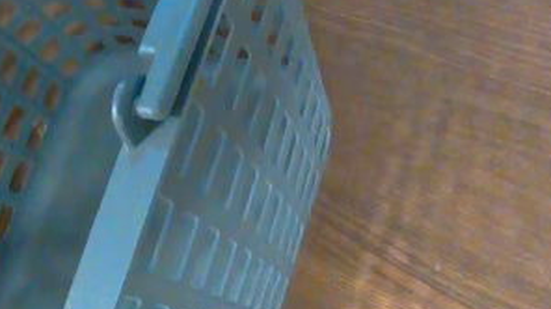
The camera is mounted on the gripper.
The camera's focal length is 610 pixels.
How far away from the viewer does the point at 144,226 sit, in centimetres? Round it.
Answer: Seen from the camera, the point at 144,226 lies at a depth of 17cm.
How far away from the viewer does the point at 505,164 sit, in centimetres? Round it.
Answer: Seen from the camera, the point at 505,164 lies at a depth of 41cm.
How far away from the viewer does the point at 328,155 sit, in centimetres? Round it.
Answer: Seen from the camera, the point at 328,155 lies at a depth of 46cm.
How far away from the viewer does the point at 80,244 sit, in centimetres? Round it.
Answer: Seen from the camera, the point at 80,244 lies at a depth of 47cm.
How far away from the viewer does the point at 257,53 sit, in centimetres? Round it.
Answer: Seen from the camera, the point at 257,53 lies at a depth of 26cm.
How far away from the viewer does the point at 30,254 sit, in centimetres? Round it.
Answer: Seen from the camera, the point at 30,254 lies at a depth of 48cm.
